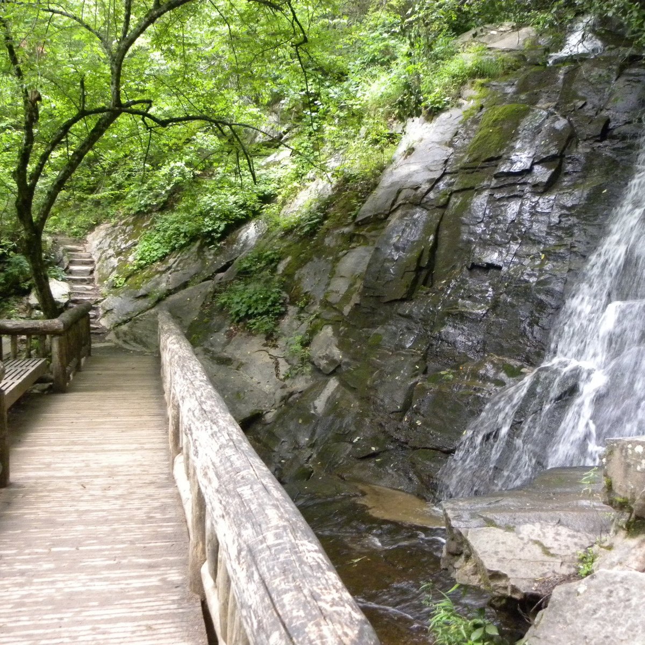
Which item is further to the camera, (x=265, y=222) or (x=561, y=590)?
(x=265, y=222)

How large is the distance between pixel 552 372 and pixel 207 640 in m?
5.64

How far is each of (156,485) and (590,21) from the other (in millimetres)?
10668

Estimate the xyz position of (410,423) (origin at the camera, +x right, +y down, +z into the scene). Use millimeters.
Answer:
(1239, 1412, 7656)

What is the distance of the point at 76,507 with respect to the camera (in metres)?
4.12

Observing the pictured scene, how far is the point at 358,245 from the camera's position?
34.0ft

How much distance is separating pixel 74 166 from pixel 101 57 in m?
2.11

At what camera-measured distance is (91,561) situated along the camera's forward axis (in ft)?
11.0

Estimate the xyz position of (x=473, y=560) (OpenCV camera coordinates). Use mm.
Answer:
(1188, 1878, 4305)

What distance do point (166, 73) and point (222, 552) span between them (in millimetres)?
9885

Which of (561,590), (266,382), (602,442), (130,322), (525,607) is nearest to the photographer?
(561,590)

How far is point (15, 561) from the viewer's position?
3338 mm

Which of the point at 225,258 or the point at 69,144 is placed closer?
the point at 69,144

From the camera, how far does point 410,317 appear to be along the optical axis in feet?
28.7

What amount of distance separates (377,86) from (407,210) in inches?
171

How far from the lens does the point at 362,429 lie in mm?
7926

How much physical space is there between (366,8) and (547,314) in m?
13.1

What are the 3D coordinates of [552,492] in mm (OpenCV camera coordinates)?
(2122, 1571, 5047)

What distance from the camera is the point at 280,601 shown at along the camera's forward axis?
153 centimetres

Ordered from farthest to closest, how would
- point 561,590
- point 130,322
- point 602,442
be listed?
point 130,322, point 602,442, point 561,590

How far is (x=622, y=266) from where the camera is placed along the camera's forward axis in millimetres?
7723

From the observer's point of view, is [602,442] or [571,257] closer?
[602,442]

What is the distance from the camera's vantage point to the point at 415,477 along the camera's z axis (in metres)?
7.12
